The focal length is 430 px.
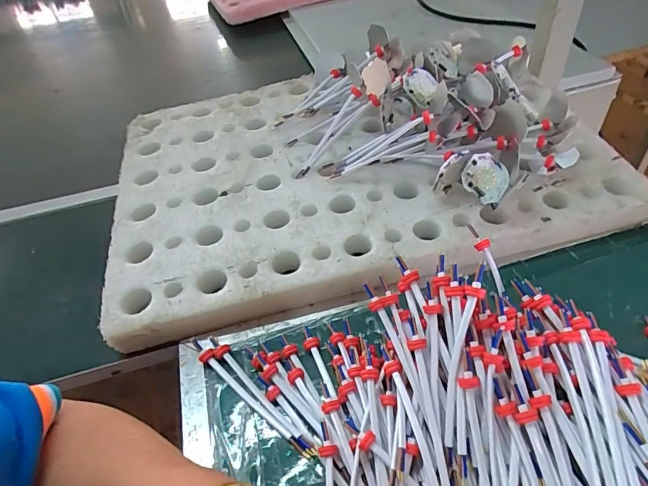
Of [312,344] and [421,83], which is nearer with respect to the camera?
[312,344]

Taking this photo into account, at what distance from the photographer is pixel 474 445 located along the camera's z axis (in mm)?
265

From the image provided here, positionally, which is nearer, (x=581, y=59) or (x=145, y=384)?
(x=145, y=384)

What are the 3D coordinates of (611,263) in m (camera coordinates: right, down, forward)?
(0.278, 0.020, 0.402)

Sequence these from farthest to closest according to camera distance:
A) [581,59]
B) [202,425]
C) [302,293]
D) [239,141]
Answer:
[581,59] > [239,141] > [302,293] > [202,425]

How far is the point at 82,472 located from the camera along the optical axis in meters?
0.245

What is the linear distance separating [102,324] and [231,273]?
0.118 metres

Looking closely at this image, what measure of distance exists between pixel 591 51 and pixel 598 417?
0.700 m

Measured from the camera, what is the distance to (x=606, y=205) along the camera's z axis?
1.350ft

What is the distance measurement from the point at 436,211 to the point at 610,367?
206mm

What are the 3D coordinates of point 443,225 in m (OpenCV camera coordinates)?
(0.117, -0.017, 0.415)

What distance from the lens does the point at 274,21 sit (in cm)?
97.2

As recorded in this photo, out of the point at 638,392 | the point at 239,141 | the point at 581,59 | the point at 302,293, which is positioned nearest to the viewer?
the point at 638,392

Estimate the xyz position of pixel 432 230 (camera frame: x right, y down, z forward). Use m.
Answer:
(0.106, -0.012, 0.413)

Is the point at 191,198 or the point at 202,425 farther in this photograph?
the point at 191,198

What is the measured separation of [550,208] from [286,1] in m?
0.809

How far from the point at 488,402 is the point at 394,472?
7.5 centimetres

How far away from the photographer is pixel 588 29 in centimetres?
71.2

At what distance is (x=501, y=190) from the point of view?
41.8 cm

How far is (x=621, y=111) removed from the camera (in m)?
1.929

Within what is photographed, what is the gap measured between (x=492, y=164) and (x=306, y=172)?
0.653 ft

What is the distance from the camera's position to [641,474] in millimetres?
234

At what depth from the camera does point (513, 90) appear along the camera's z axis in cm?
50.2
